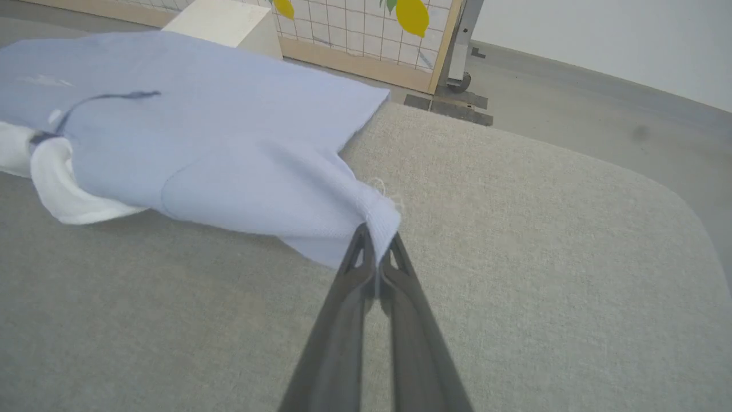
Taking depth into account, the surface at 678,354 and the surface at 553,36 are 83.1 centimeters apart.
In camera coordinates, the surface at 570,171 has a depth of 27.9 centimeters.
The depth at the surface at 678,354 is 20.1 centimeters.
The distance between the lens and the surface at 376,54 is 76.6 centimeters.
Comparing how far the surface at 553,36 and the surface at 581,304 are from the camera, the farther is the surface at 553,36.
